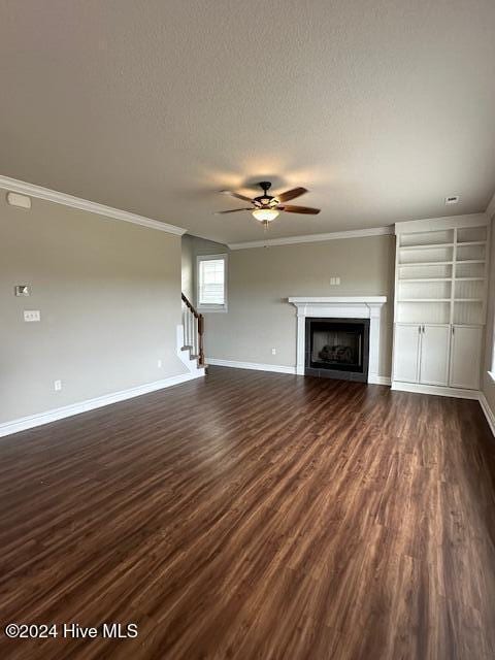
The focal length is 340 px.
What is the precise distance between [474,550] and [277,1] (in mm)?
3071

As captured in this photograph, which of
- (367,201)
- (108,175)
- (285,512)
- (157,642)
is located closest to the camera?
(157,642)

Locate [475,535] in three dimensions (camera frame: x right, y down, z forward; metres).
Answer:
(1.44, 1.30, 2.16)

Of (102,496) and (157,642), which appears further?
(102,496)

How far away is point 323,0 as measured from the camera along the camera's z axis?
1.51m

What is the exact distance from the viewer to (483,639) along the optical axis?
4.83 feet

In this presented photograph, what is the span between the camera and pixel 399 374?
5.73m

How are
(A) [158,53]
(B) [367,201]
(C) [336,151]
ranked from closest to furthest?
(A) [158,53] < (C) [336,151] < (B) [367,201]

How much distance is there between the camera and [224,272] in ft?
25.7

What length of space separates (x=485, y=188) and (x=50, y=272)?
5211 millimetres

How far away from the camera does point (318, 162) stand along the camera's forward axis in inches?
127

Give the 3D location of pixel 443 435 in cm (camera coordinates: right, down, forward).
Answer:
(218, 117, 379)

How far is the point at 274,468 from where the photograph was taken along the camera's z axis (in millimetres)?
3020

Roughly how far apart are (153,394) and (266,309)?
303 centimetres

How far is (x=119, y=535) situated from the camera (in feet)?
7.06

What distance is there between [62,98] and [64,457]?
2.95 m

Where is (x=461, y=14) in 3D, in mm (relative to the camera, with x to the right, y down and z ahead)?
(993, -1462, 1584)

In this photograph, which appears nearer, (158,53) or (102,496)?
(158,53)

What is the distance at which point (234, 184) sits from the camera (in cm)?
379

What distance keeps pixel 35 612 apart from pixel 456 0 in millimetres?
3380

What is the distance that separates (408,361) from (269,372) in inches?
105

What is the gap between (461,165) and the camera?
328 cm

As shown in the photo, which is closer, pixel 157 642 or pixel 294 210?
pixel 157 642
